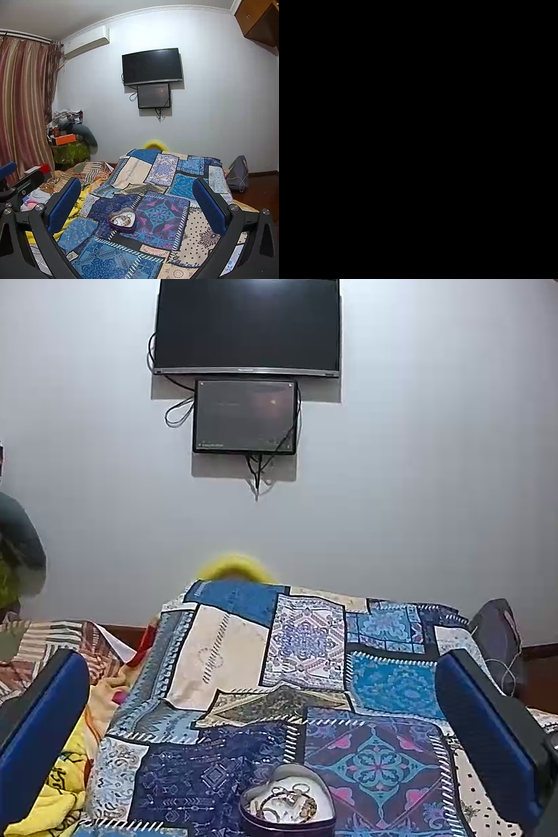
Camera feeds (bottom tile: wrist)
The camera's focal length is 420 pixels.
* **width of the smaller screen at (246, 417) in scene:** 0.40 meters
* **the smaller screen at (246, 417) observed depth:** 1.52 meters
